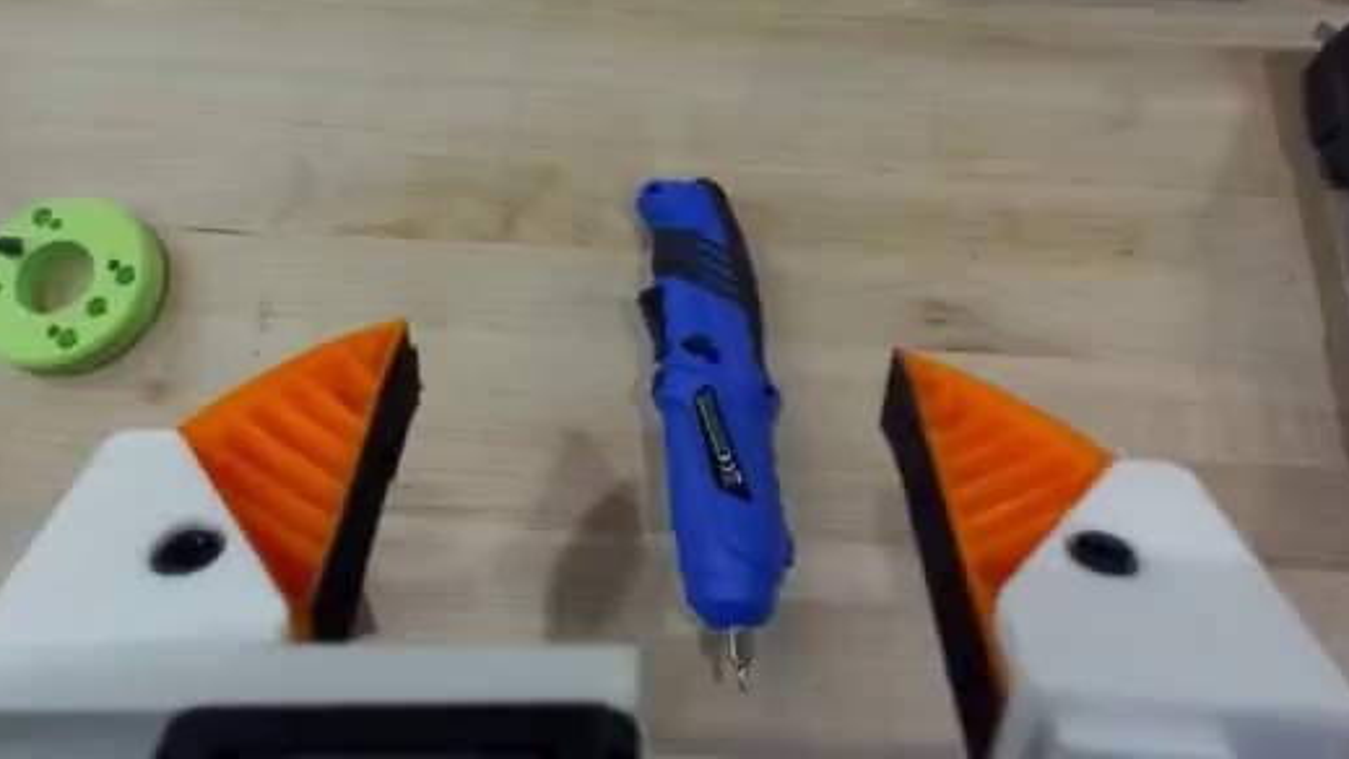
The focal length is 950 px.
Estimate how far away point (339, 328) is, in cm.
46.9
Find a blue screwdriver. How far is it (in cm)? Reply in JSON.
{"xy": [703, 308], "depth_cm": 43.0}
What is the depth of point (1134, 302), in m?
0.466
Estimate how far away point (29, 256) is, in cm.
46.5
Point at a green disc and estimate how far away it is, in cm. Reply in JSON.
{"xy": [68, 279], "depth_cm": 47.6}
